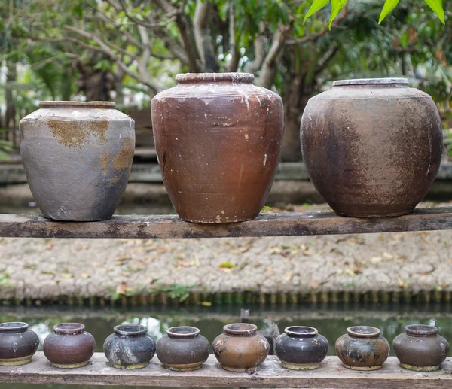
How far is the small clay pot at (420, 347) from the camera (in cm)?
240.6
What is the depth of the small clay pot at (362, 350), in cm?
241.6
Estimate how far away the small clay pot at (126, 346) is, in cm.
243.4
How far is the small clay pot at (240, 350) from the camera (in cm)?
238.7
